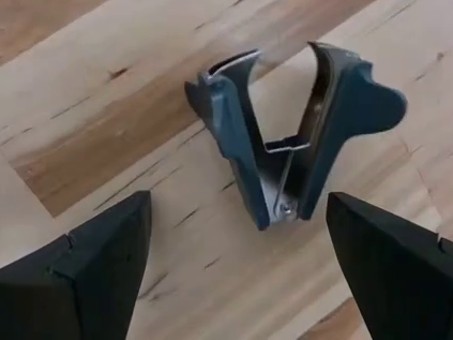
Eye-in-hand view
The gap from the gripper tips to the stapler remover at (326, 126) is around 4 centimeters.
